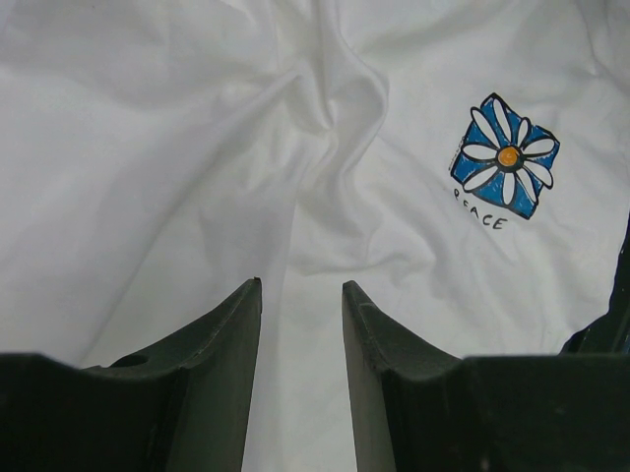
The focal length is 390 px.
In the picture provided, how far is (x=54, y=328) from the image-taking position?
0.162 m

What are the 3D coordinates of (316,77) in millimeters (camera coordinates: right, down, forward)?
(-1, -82, 193)

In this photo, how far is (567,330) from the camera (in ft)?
1.059

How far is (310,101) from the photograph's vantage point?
0.645 ft

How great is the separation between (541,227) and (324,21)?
213 mm

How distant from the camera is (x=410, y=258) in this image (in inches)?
9.73

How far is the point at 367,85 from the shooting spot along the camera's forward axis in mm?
195

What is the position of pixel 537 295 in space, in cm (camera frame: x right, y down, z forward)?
(17.1, 4.3, 29.7)

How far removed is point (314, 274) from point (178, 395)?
16.3 cm

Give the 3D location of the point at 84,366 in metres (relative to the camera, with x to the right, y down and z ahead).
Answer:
(-0.108, 0.058, 0.176)

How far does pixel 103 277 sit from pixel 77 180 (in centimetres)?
4.5

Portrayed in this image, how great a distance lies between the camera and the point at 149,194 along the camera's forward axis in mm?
177

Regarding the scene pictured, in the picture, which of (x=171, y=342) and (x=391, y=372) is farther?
(x=171, y=342)

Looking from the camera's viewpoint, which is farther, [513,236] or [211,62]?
[513,236]

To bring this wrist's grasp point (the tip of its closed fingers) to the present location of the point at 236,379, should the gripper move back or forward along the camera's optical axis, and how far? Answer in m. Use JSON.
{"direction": "back", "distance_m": 0.046}

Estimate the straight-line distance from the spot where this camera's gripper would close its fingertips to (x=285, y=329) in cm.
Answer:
7.8

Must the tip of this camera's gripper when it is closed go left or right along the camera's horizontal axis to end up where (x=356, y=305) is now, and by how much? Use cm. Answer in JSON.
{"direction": "right", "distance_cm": 1.8}

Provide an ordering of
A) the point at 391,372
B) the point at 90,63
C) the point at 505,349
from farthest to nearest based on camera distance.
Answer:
the point at 505,349 → the point at 90,63 → the point at 391,372

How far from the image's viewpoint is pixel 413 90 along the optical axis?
0.790 feet

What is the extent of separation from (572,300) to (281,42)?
0.293m

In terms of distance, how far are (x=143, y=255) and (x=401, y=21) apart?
0.601ft

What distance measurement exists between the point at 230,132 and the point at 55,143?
0.076 meters

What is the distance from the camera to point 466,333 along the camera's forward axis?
27.7cm

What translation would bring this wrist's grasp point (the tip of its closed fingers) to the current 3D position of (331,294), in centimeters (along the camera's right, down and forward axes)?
(1.4, 1.3, 8.0)

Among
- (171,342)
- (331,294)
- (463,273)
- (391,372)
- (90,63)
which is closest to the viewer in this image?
(391,372)

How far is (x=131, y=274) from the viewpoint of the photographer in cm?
17.7
